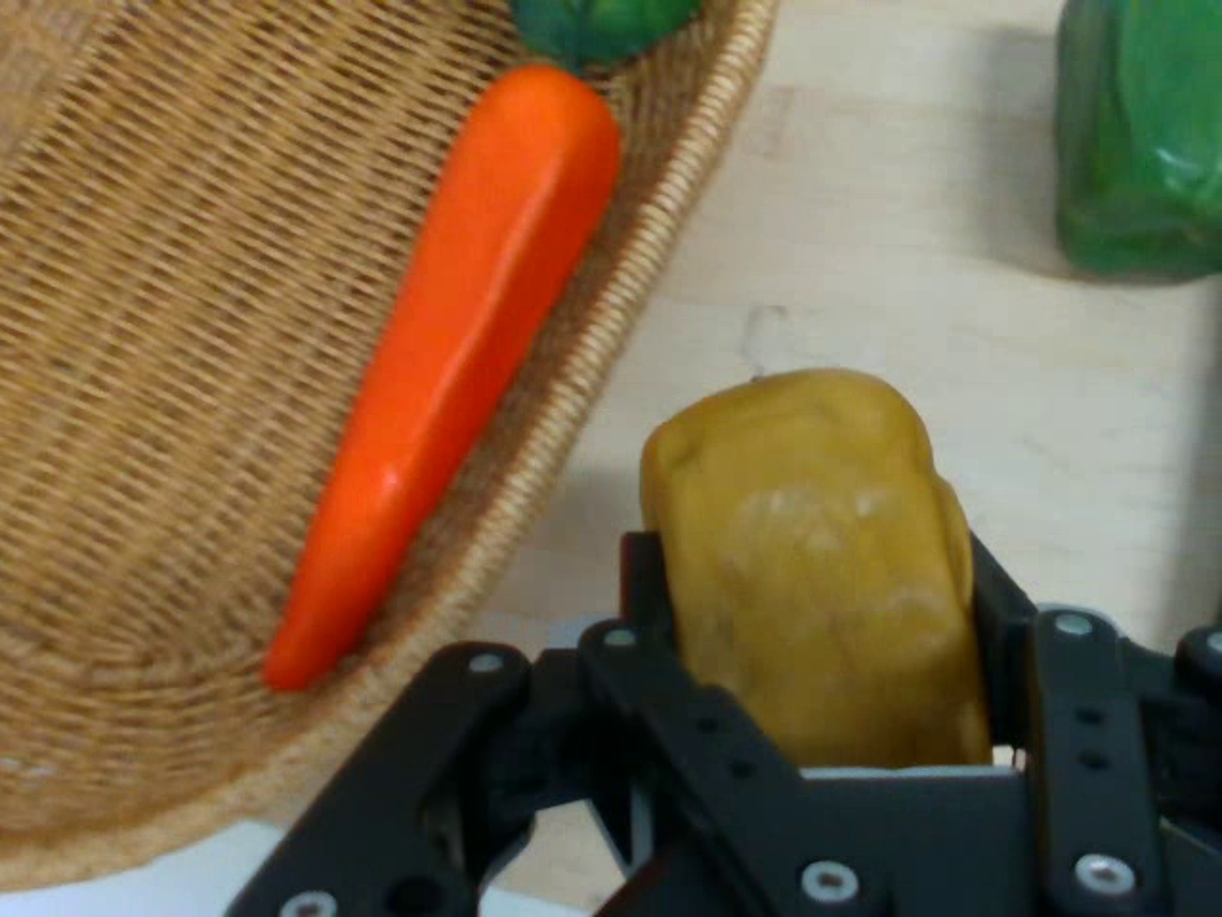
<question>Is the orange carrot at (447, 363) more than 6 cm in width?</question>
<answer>No</answer>
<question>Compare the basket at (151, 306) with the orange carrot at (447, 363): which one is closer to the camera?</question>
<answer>The orange carrot</answer>
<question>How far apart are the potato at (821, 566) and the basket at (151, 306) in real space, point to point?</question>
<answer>24.9 cm</answer>
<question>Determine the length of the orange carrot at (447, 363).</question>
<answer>16.5 cm</answer>
